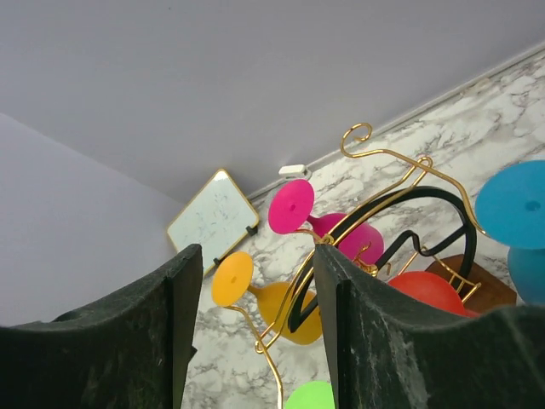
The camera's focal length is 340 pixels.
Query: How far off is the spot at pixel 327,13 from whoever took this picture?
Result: 0.593 meters
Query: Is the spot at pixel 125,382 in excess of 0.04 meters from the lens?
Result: Yes
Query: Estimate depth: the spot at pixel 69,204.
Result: 0.915 meters
